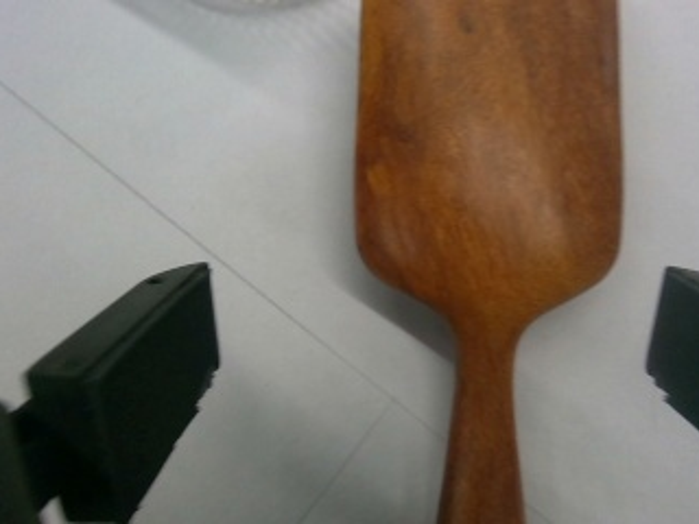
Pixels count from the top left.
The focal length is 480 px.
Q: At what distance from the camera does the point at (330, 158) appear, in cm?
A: About 19.0 cm.
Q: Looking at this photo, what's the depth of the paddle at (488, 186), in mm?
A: About 134 mm.
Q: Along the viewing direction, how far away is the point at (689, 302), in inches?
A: About 3.0 in.
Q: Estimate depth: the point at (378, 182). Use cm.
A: About 14.5 cm.
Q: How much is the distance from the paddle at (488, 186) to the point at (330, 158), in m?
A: About 0.076 m.
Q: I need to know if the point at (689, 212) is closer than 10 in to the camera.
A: Yes.
